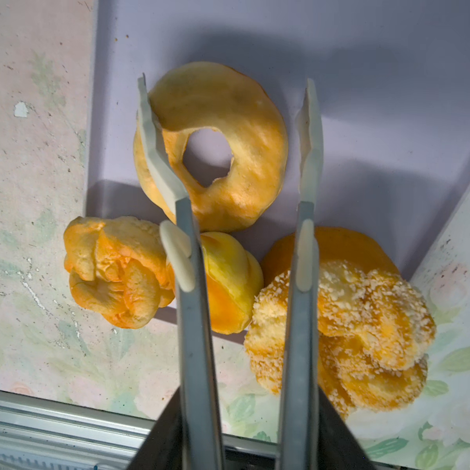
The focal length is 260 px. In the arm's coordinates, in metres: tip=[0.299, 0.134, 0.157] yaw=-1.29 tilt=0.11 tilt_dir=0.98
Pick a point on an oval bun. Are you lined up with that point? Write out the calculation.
Oval bun: pixel (228, 285)
Spot straight below the gripper: (251, 269)
Offset right in the picture ~ -0.013 m
Offset up in the picture ~ -0.002 m
Picture right, in the arm's axes = (cos(yaw), sin(yaw)) = (cos(-1.29), sin(-1.29)) = (0.277, -0.961)
Picture up, in the arm's axes = (-sin(yaw), cos(yaw)) = (0.961, 0.277)
Move = offset right * picture right + offset up * picture up = -0.013 * (0.277, -0.961) + (-0.002) * (0.961, 0.277) = (-0.006, 0.012) m
Target = tip + move = (0.299, 0.134) + (-0.006, 0.012) = (0.293, 0.146) m
Distance to move = sqrt((-0.006)**2 + 0.012**2) = 0.013 m
Lined up (within 0.02 m)? 0.013 < 0.02, so yes
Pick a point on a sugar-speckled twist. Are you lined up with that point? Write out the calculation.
Sugar-speckled twist: pixel (350, 325)
Spot straight below the gripper: (251, 269)
Offset right in the picture ~ 0.058 m
Offset up in the picture ~ -0.013 m
Picture right, in the arm's axes = (cos(yaw), sin(yaw)) = (cos(-1.29), sin(-1.29)) = (0.277, -0.961)
Picture up, in the arm's axes = (-sin(yaw), cos(yaw)) = (0.961, 0.277)
Move = offset right * picture right + offset up * picture up = 0.058 * (0.277, -0.961) + (-0.013) * (0.961, 0.277) = (0.004, -0.059) m
Target = tip + move = (0.299, 0.134) + (0.004, -0.059) = (0.303, 0.075) m
Distance to move = sqrt(0.004**2 + (-0.059)**2) = 0.059 m
Lined up (within 0.02 m)? 0.059 >= 0.02, so no
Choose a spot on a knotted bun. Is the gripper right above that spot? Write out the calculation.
Knotted bun: pixel (119, 272)
Spot straight below the gripper: (251, 269)
Offset right in the picture ~ -0.099 m
Offset up in the picture ~ -0.009 m
Picture right, in the arm's axes = (cos(yaw), sin(yaw)) = (cos(-1.29), sin(-1.29)) = (0.277, -0.961)
Picture up, in the arm's axes = (-sin(yaw), cos(yaw)) = (0.961, 0.277)
Move = offset right * picture right + offset up * picture up = -0.099 * (0.277, -0.961) + (-0.009) * (0.961, 0.277) = (-0.036, 0.093) m
Target = tip + move = (0.299, 0.134) + (-0.036, 0.093) = (0.263, 0.227) m
Distance to move = sqrt((-0.036)**2 + 0.093**2) = 0.100 m
Lined up (within 0.02 m)? 0.100 >= 0.02, so no
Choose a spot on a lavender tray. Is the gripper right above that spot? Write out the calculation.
Lavender tray: pixel (391, 102)
Spot straight below the gripper: (251, 269)
Offset right in the picture ~ 0.093 m
Offset up in the picture ~ 0.101 m
Picture right, in the arm's axes = (cos(yaw), sin(yaw)) = (cos(-1.29), sin(-1.29)) = (0.277, -0.961)
Picture up, in the arm's axes = (-sin(yaw), cos(yaw)) = (0.961, 0.277)
Move = offset right * picture right + offset up * picture up = 0.093 * (0.277, -0.961) + 0.101 * (0.961, 0.277) = (0.123, -0.061) m
Target = tip + move = (0.299, 0.134) + (0.123, -0.061) = (0.422, 0.073) m
Distance to move = sqrt(0.123**2 + (-0.061)**2) = 0.137 m
Lined up (within 0.02 m)? 0.137 >= 0.02, so no
